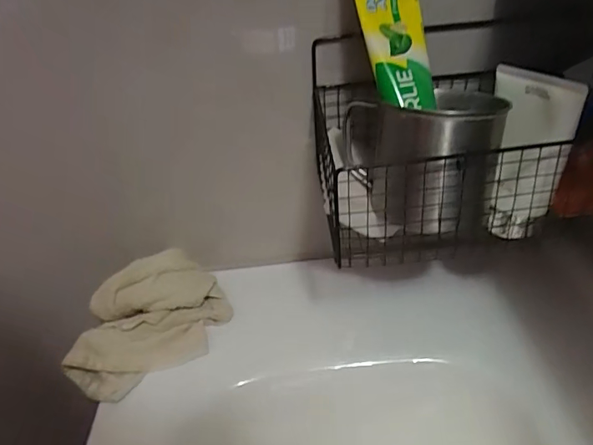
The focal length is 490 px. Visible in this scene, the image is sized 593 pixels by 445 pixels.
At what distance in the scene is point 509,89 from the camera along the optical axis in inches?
14.69

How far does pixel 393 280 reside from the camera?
0.520 meters

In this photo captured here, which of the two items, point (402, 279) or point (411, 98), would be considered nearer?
point (411, 98)

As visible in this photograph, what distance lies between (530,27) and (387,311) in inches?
11.43

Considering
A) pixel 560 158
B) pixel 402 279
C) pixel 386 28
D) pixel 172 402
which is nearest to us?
pixel 560 158

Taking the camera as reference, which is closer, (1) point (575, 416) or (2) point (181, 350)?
(1) point (575, 416)

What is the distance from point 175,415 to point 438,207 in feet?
0.934

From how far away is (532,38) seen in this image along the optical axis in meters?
0.452

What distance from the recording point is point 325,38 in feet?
1.392

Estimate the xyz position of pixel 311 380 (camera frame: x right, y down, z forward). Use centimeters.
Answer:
(1.4, 14.1, 44.2)

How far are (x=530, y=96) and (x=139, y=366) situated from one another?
38.7 cm

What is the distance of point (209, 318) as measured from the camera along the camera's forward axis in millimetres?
480

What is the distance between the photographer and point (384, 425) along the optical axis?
0.434 metres

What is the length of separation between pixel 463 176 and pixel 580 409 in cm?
22.5

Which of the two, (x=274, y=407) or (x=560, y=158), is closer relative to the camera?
(x=560, y=158)

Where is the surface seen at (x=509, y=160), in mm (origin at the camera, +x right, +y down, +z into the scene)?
(143, -42, 329)

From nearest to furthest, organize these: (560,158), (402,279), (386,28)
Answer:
(560,158) → (386,28) → (402,279)

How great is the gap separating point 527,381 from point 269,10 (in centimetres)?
35.9

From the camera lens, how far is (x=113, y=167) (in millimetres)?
595

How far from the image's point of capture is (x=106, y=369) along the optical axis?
43.5cm

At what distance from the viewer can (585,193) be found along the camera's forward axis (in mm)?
390

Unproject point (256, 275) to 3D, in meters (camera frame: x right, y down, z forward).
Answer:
(-0.044, 0.059, 0.545)

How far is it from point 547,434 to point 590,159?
8.86 inches
